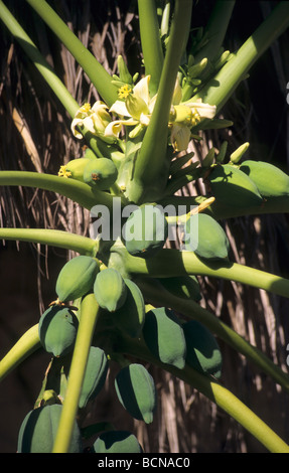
**Question:** Along the viewing direction, how far away is the flower cluster at 141,115?
A) 1.5 m
B) 0.7 m
**Answer:** A)

**Question:** The papaya flower at 186,118 — depth?
A) 1.4 m
B) 0.3 m
C) 0.7 m
**Answer:** A)

**Question:** what depth is the small green fruit at 44,431 at
A) 0.8 m
B) 2.3 m
C) 1.3 m
D) 0.4 m
**Answer:** C)

**Question:** If you measured from the camera, would the spot at pixel 125,173 or the spot at pixel 70,223 be closer?
A) the spot at pixel 125,173
B) the spot at pixel 70,223
**Answer:** A)

**Question:** how far away is the spot at pixel 111,103 from the camera in this shot
A) 3.3 m
B) 1.5 m
**Answer:** B)

**Question:** Need depth of the spot at pixel 167,195 from the camera.
A) 3.9 m
B) 1.5 m
C) 2.4 m
D) 6.2 m
**Answer:** B)

